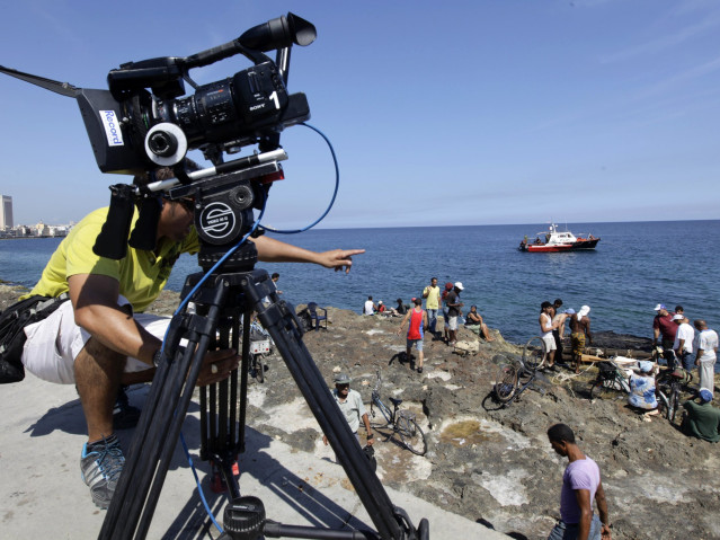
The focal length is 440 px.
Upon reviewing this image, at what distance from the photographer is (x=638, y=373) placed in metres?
10.1

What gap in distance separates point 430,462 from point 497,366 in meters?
4.69

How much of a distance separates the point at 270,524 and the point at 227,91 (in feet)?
6.56

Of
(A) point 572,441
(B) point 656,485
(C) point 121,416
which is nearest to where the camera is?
(C) point 121,416

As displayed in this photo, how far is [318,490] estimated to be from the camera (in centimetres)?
269

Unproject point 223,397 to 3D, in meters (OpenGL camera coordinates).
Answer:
(-0.77, -0.71, -2.45)

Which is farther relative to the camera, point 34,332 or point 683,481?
point 683,481

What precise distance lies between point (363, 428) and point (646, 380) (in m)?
6.44

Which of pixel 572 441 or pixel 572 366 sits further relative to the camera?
pixel 572 366

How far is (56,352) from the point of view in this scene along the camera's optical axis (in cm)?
265

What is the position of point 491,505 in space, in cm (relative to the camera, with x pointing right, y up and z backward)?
(190, -340, -639)

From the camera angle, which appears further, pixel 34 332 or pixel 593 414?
pixel 593 414

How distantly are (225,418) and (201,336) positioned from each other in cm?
82

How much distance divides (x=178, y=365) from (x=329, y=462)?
1584 millimetres

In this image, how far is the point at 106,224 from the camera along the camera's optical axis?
1.98m

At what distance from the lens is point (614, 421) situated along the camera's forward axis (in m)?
9.23

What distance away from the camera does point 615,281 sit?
4754cm

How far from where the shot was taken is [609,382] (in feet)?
37.5

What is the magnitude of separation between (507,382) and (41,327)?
8577 millimetres

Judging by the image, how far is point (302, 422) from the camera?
25.0 ft

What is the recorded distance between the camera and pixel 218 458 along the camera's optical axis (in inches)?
99.5

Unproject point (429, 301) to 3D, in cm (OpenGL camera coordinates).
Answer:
(252, -114, -1600)

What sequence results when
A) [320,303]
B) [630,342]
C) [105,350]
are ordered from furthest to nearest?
[320,303] > [630,342] > [105,350]
